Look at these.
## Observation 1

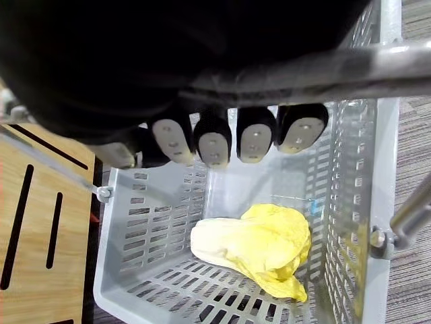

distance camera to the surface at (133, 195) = 26.0 cm.
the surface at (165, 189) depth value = 30.4 cm.
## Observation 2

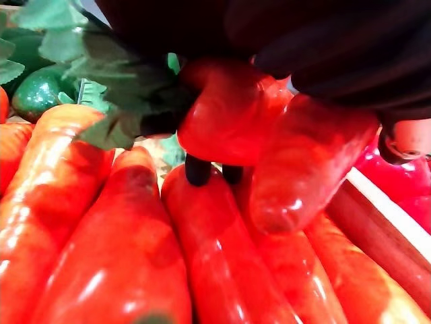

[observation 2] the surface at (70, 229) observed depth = 8.5 cm.
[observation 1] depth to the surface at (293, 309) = 24.0 cm.
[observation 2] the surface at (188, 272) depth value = 7.5 cm.
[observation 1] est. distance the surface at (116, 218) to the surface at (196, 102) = 22.3 cm.
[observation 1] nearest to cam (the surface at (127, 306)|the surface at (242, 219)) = The surface at (127, 306).
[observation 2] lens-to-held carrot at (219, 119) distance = 7.3 cm.
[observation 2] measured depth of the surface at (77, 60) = 7.3 cm.
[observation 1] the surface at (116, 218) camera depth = 24.6 cm.
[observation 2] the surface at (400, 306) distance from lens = 9.0 cm.
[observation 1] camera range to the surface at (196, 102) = 6.9 cm.
